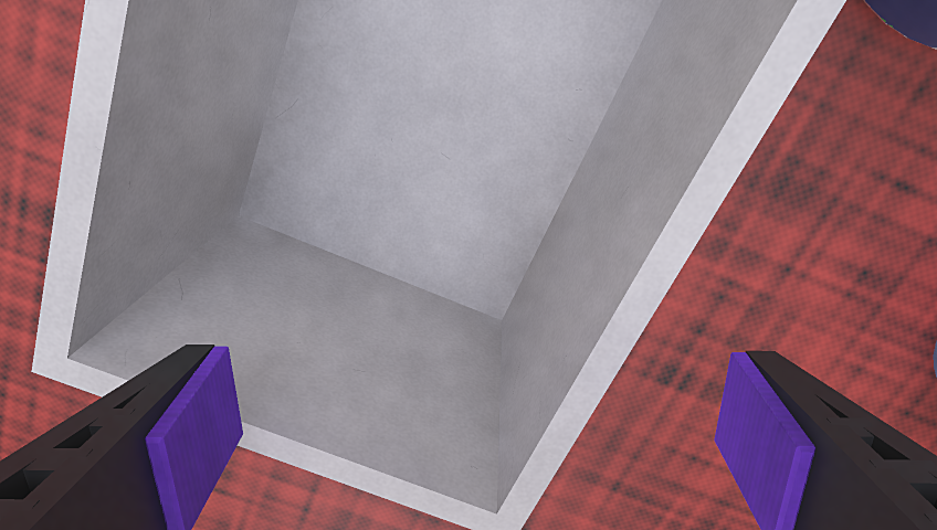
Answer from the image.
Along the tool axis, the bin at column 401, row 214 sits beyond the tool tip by 0.071 metres.
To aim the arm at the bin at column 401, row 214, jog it 0.020 metres to the left and 0.005 metres up.
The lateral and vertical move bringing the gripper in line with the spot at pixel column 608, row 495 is 0.041 metres to the right and 0.088 metres down.
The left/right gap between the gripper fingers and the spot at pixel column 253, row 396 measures 0.039 metres to the left.
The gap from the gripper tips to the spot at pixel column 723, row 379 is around 0.108 metres.
